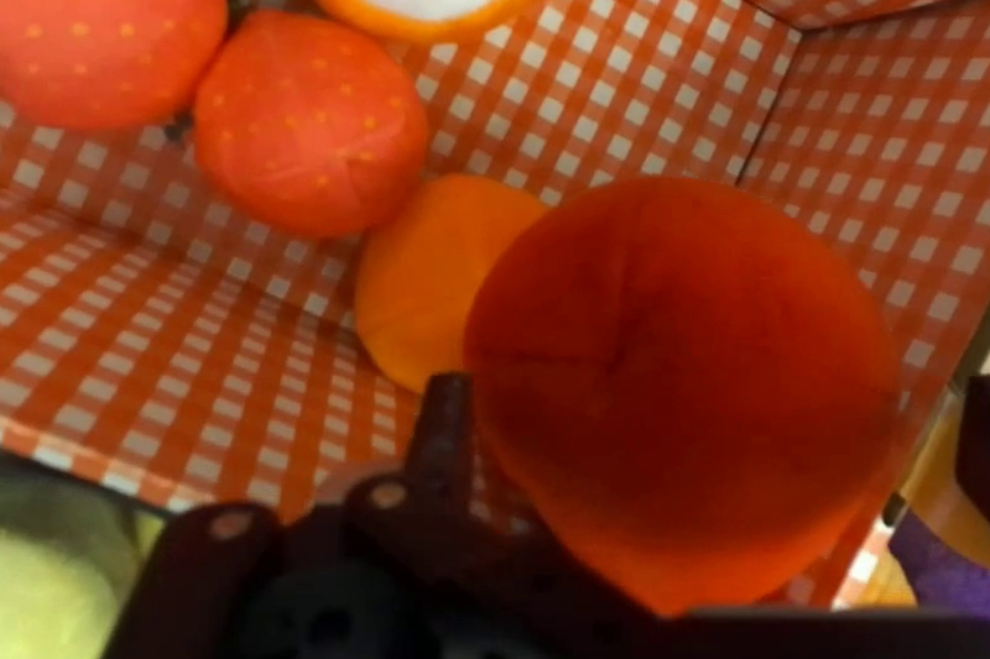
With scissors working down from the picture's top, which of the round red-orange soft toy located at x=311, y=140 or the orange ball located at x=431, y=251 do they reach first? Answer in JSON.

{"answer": "the round red-orange soft toy"}

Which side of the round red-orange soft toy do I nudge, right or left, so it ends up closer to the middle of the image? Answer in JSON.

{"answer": "left"}

